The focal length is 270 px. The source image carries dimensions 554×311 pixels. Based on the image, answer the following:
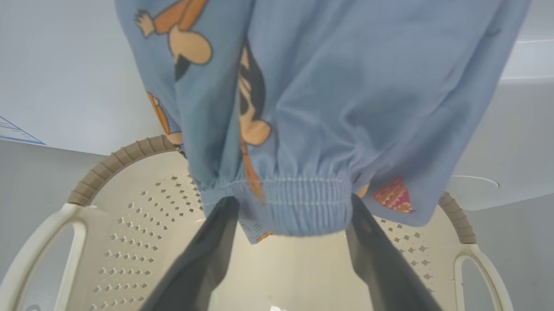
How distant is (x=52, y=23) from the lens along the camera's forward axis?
12.3cm

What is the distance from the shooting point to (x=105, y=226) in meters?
0.204

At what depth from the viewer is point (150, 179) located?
21.7 centimetres

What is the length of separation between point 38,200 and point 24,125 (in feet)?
0.345

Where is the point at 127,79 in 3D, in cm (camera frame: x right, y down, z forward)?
(-8.5, -4.4, 15.9)

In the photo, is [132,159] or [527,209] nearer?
[132,159]

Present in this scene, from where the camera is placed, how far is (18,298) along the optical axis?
0.427 ft

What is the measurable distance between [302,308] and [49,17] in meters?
0.307

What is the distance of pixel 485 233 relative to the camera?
354 mm

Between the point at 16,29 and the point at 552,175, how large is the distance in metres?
0.367

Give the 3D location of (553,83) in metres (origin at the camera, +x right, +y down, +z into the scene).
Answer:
(0.130, -0.034, 0.114)

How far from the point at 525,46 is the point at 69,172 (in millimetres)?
405

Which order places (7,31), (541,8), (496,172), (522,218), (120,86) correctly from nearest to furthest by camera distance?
(541,8), (7,31), (120,86), (496,172), (522,218)

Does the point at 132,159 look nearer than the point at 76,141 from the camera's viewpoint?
Yes

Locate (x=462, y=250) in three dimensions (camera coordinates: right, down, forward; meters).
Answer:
(0.144, 0.075, 0.199)

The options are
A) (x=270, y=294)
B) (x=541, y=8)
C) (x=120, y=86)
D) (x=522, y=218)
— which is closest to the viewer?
(x=541, y=8)

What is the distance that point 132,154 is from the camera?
0.186m

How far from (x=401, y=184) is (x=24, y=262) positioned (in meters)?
0.186

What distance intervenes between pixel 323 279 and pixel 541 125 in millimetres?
243

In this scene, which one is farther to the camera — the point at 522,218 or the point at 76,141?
the point at 522,218

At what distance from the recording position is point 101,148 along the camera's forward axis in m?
0.275

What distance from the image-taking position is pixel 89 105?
0.193 metres

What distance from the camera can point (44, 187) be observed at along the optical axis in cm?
30.4
